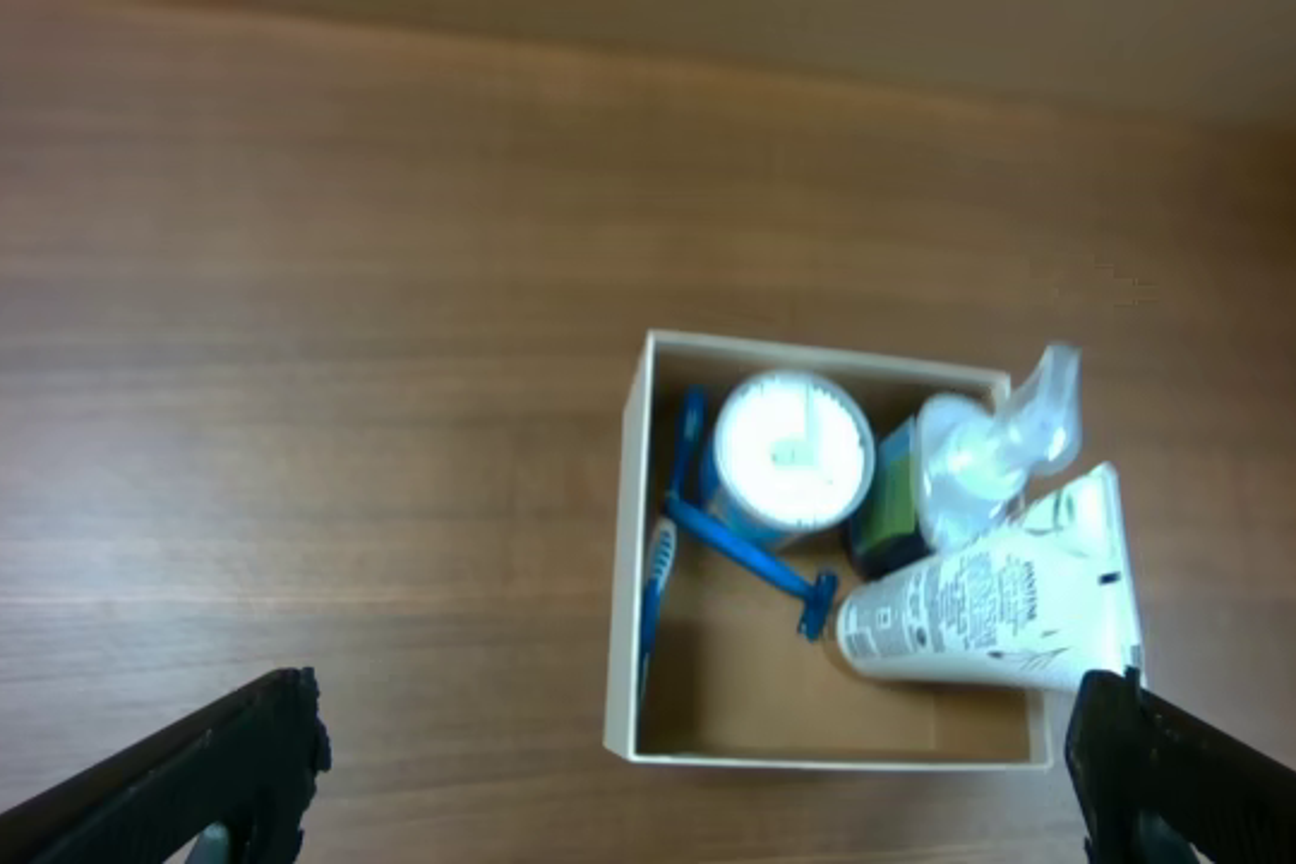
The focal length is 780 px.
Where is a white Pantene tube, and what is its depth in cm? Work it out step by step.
Pixel: (1004, 613)
Edge pixels: (967, 546), (1039, 687)
Size in the image = √((1039 - 967)² + (687 - 546)²) = 158 px
True size ≈ 5.8 cm
Depth = focal length · true size / size in the image = 780 · 5.8 / 158 = 28.6 cm
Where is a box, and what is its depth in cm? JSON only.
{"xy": [754, 704], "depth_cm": 41.5}
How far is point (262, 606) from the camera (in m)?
0.385
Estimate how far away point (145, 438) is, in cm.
40.1
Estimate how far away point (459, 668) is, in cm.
39.3
